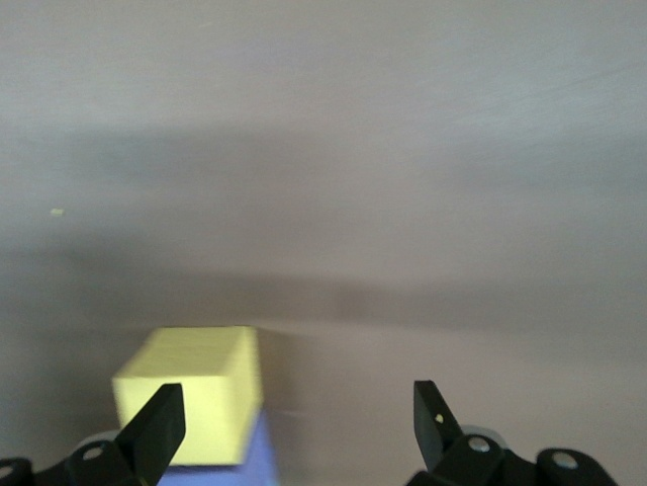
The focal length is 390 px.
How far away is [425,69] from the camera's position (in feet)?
0.72

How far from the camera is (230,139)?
236mm

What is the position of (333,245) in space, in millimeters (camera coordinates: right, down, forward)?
(5, 1, 251)

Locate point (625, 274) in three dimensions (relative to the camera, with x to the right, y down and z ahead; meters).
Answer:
(0.191, 0.019, 0.248)

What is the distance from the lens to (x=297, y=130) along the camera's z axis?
0.23m

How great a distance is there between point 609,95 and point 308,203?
0.18m

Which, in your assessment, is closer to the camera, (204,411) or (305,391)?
(204,411)

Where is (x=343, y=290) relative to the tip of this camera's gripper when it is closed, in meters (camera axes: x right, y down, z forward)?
(0.022, -0.030, 0.095)

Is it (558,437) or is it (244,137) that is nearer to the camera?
(244,137)

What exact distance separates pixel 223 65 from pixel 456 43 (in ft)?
0.43

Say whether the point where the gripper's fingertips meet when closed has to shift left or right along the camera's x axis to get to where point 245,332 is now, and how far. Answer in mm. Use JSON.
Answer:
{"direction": "left", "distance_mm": 44}

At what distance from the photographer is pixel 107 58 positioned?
226 millimetres

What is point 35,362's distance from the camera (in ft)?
0.94

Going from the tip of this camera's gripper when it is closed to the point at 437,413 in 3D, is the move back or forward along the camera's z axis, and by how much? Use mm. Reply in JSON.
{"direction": "back", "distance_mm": 41}

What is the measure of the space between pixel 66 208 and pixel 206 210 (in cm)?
9.4

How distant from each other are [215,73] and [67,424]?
0.937 feet

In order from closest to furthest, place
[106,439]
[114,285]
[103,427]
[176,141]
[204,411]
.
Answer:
[106,439] → [204,411] → [176,141] → [114,285] → [103,427]

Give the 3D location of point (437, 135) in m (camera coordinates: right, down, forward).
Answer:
(0.065, -0.064, 0.230)

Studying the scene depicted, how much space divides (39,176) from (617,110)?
1.155 ft

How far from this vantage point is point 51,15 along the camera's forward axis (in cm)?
22.2

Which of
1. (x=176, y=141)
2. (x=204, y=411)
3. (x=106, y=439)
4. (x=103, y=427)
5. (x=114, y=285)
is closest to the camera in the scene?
(x=106, y=439)

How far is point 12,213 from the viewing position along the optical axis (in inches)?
10.05

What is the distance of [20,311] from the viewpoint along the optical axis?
0.903 ft

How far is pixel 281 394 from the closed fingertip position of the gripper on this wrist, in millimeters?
131

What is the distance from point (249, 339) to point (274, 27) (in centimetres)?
19.4

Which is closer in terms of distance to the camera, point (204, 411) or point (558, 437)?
point (204, 411)

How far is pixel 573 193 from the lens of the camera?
235 mm
